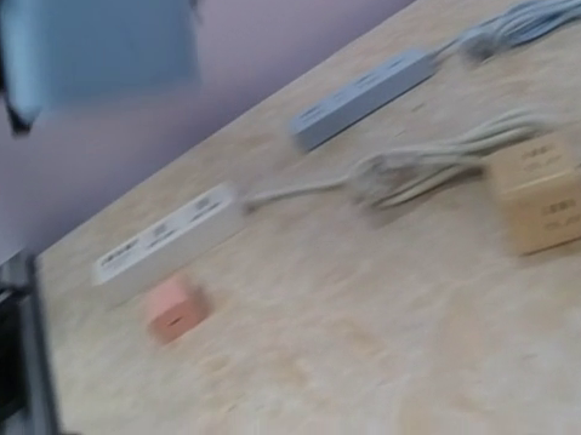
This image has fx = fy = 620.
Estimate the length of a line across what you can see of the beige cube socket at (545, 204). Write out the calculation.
Actual span: about 7.3 cm
Endpoints: (524, 141), (558, 244)
Apparent span = sqrt((558 - 524)^2 + (244 - 141)^2) = 108 px
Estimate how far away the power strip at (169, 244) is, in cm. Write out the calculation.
Actual span: about 15.5 cm
Endpoints: (101, 287), (239, 201)
Apparent span = sqrt((239 - 101)^2 + (287 - 201)^2) = 163 px
Distance = focal length * actual span / apparent span = 620 * 15.5 / 163 = 59.0 cm
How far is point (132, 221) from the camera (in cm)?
69.6
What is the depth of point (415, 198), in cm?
51.4
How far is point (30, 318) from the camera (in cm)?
59.7
